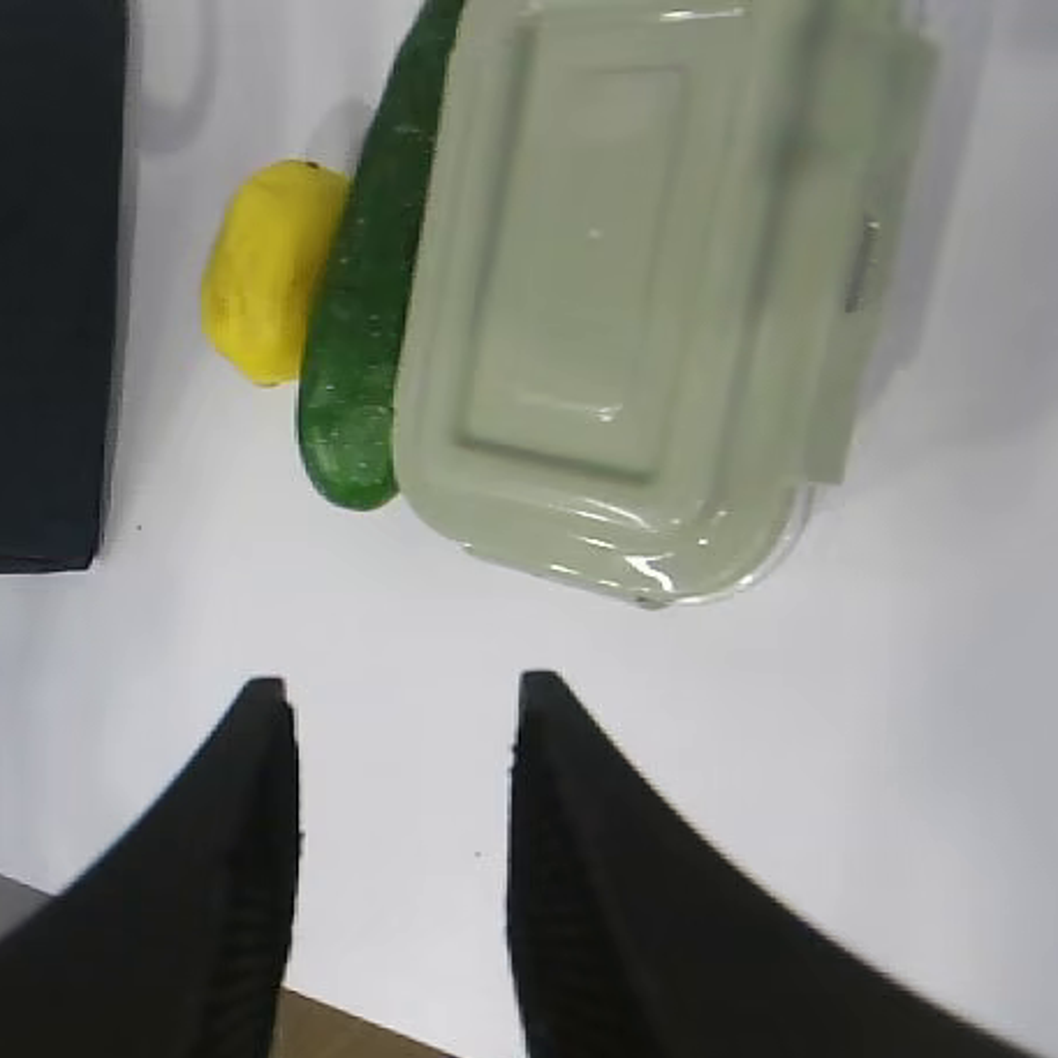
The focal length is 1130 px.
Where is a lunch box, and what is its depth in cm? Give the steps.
Location: (644, 278)
Edge pixels: (419, 242), (878, 320)
Size in the image = √((878 - 419)² + (320 - 242)²) = 466 px
Real size ≈ 10.4 cm
Distance from the camera = focal length · real size / size in the image = 1130 · 10.4 / 466 = 25.2 cm
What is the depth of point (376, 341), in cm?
30.6
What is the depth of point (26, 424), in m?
0.41
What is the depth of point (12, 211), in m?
0.39
